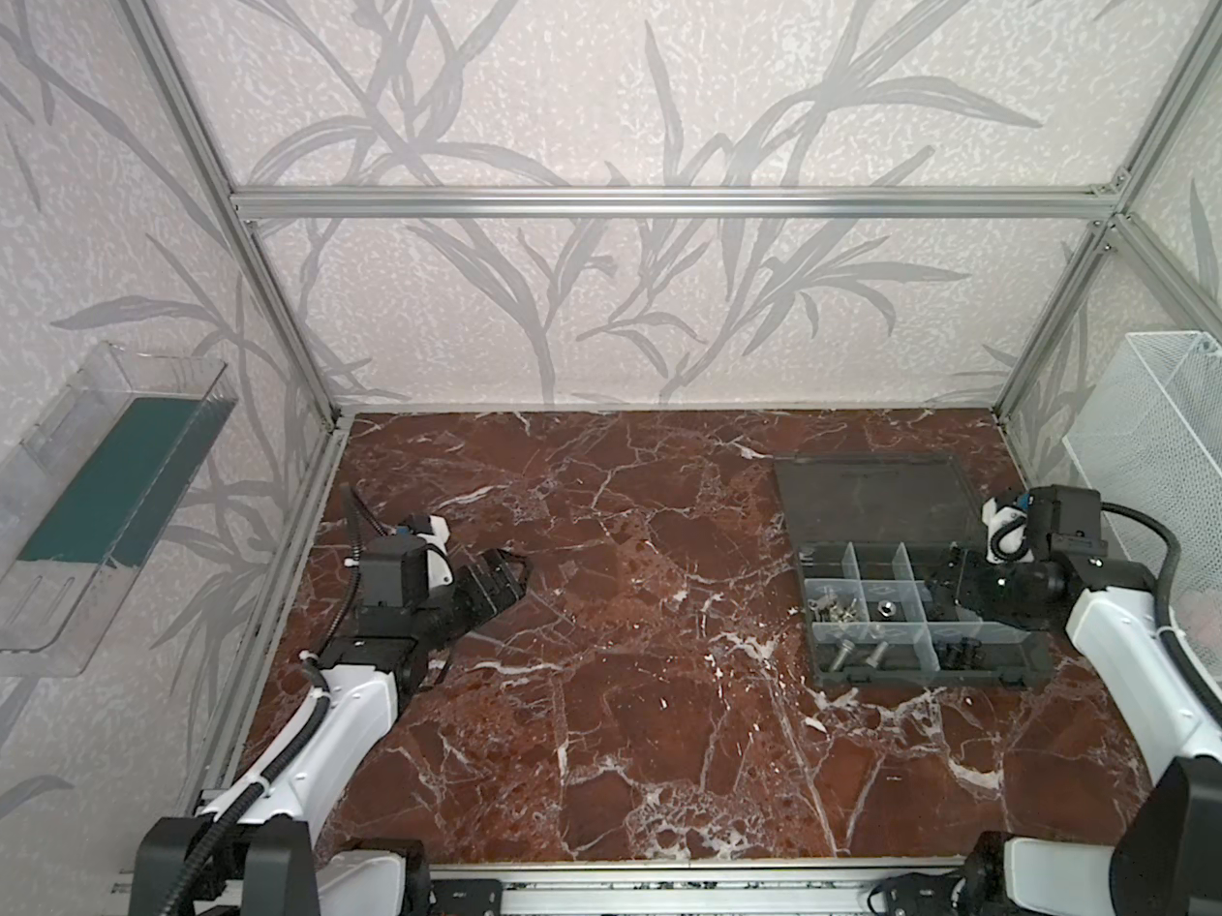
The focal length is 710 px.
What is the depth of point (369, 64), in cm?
84.9
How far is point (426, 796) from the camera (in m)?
0.839
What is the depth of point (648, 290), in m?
1.104
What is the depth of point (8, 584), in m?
0.644
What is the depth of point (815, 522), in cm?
108.7
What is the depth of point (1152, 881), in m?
0.429
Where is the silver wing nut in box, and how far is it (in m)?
(826, 607), 0.962 m
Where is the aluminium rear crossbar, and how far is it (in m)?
(1107, 201), 0.957 m
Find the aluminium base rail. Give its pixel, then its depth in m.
(560, 912), 0.768 m
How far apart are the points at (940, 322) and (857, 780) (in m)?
0.717
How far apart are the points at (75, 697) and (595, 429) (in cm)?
76.1
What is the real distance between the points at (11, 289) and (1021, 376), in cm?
133.9
